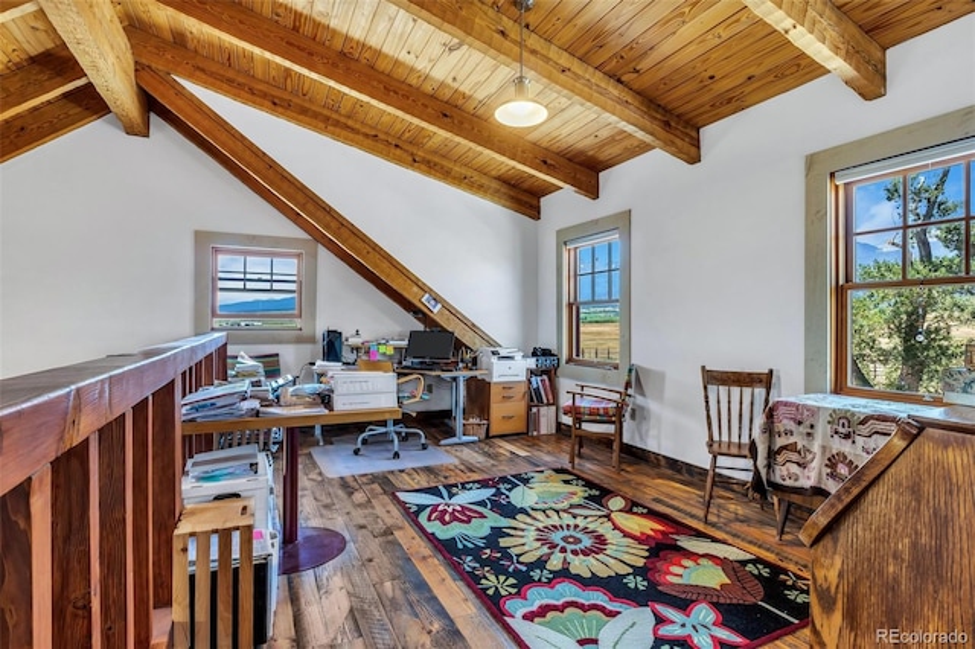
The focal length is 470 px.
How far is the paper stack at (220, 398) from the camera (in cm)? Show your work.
Edge pixels: (180, 409), (258, 400)
True size ~ 37.3 cm
Size in pixels = sqrt((258 - 180)**2 + (409 - 400)**2) = 79 px
Distance from the camera = focal length * true size / size in pixels = 470 * 37.3 / 79 = 221.9 cm
